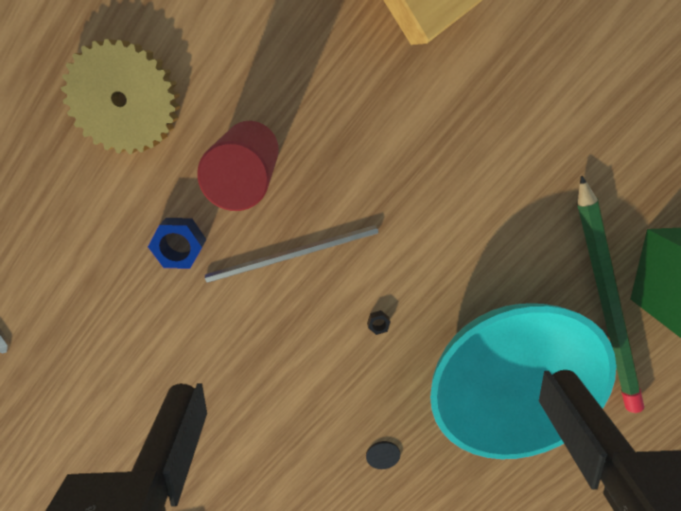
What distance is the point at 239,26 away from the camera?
0.580ft

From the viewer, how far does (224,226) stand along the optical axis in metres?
0.206

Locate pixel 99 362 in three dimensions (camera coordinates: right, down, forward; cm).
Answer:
(-11.6, 5.2, 22.9)

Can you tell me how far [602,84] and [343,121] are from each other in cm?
10.6

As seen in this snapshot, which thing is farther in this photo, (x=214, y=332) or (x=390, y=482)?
(x=390, y=482)

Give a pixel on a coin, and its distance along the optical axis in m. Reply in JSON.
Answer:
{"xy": [383, 455], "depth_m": 0.260}

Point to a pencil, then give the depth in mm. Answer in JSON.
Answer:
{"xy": [609, 295], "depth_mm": 221}

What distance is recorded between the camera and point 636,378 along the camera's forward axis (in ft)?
0.792

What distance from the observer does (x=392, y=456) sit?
26.1cm

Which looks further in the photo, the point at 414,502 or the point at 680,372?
the point at 414,502

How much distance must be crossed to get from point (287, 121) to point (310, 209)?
0.038 metres

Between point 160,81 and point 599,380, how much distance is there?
0.751ft

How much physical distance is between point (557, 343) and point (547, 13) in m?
0.147

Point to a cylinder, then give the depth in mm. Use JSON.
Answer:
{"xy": [238, 167], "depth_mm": 147}

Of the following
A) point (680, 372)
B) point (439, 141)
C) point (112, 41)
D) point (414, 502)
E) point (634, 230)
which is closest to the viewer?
point (112, 41)

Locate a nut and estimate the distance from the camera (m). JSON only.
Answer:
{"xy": [381, 327], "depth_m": 0.228}

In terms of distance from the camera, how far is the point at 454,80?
188mm

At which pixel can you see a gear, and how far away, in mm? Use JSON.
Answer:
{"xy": [103, 89], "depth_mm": 175}

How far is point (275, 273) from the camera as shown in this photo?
216 millimetres

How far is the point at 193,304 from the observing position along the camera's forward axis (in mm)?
220

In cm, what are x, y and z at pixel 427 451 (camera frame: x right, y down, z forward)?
(4.8, 10.8, 26.4)

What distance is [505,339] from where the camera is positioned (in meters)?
0.233

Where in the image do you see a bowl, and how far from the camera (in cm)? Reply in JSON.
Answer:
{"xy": [510, 378], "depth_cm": 24.2}
